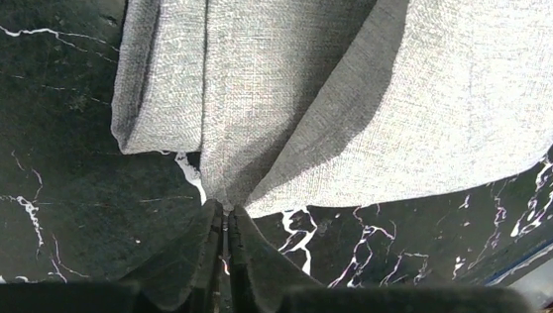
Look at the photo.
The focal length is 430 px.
What's the camera's distance to pixel (540, 289)? Use cm. Digits only. Answer: 63.9
What's the spatial distance between pixel (325, 87) and pixel (61, 0)? Use cm. Digits only. Answer: 9.2
From the camera, how far is pixel (61, 0)? Use cm. Digits only. Answer: 11.1
Find the distance between pixel (208, 263) and pixel (316, 269). Use cm. Digits only. Answer: 20.3
Which object has the greater depth, pixel (325, 87) or pixel (208, 263)? Answer: pixel (325, 87)
Does pixel (340, 152) fall at a range of less than 30 cm from the camera? Reply YES or NO. Answer: YES
camera distance: pixel (316, 269) less than pixel (103, 87)? Reply YES or NO. Answer: NO
